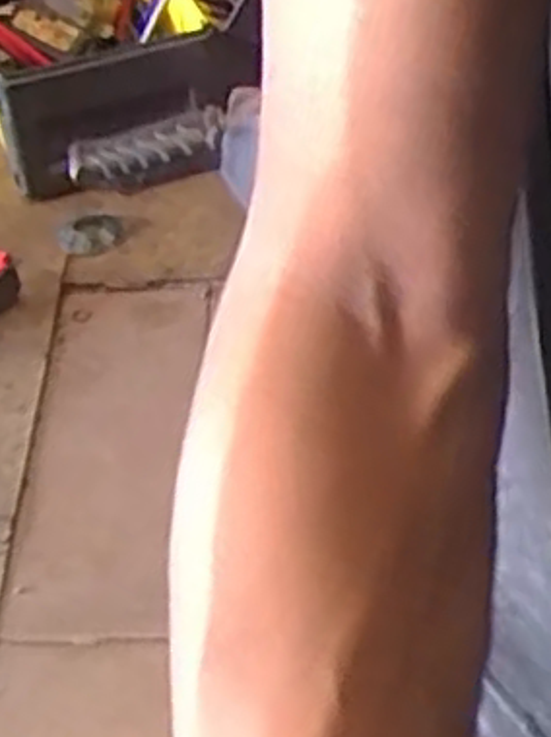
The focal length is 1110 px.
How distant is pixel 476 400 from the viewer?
261mm

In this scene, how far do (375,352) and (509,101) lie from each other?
0.059m

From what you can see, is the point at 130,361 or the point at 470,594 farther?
the point at 130,361

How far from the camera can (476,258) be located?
0.244m

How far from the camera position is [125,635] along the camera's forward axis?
807 millimetres

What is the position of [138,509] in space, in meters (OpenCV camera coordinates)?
(-0.111, 0.114, 0.889)

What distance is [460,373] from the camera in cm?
25.2

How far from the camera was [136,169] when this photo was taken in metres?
0.562

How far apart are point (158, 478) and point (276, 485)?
0.682m

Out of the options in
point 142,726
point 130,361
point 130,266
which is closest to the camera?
point 142,726

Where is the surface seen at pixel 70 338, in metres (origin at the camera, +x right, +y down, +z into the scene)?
(-0.196, -0.028, 1.055)

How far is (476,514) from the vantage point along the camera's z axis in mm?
265

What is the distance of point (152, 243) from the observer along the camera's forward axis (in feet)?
3.768

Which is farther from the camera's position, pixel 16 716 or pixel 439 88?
pixel 16 716

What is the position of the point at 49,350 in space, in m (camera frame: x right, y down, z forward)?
(-0.215, -0.017, 1.046)

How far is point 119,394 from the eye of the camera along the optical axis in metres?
0.978

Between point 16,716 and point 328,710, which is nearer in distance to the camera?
point 328,710

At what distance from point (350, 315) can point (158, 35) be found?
1.089 m

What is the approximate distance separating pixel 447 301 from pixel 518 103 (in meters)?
0.044

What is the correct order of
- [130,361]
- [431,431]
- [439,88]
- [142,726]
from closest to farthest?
[439,88] < [431,431] < [142,726] < [130,361]

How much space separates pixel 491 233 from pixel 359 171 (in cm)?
3.4

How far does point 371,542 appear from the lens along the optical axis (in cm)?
24.0

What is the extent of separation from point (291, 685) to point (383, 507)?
0.142 ft
